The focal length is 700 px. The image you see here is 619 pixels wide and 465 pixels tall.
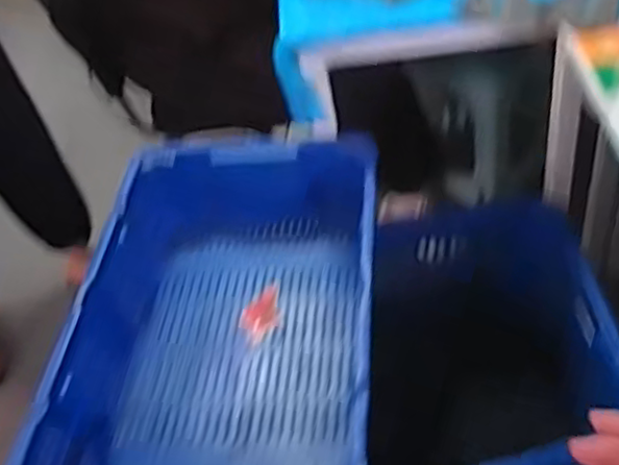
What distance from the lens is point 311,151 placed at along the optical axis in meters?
1.254

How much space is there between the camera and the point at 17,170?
5.209ft

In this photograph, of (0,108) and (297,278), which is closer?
(297,278)

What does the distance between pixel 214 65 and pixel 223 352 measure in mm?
692

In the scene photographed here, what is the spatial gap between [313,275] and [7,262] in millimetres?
820

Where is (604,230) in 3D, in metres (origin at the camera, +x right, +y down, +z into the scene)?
(0.683, -0.003, 1.556)

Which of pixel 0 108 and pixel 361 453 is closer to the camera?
pixel 361 453

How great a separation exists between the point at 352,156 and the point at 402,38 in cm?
22.1

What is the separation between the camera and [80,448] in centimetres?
104.8

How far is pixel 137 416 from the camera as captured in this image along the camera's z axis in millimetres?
1130

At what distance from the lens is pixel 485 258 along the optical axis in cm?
135.8

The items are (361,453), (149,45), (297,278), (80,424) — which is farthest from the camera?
(149,45)

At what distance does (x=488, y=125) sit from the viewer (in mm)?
1660

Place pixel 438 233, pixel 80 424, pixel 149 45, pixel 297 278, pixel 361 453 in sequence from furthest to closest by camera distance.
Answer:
pixel 149 45 → pixel 438 233 → pixel 297 278 → pixel 80 424 → pixel 361 453

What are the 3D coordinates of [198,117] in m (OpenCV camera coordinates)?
(-0.245, -0.261, 1.641)

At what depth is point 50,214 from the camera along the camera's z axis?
1684 mm

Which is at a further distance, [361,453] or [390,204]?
[390,204]

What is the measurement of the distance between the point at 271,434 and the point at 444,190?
36.11 inches

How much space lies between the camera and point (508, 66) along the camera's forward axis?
1.571m

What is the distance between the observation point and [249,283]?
1271 mm

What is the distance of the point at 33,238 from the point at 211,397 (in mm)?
765

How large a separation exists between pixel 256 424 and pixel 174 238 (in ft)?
1.258

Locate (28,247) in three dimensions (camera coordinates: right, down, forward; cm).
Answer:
(-63.0, 3.4, 170.5)
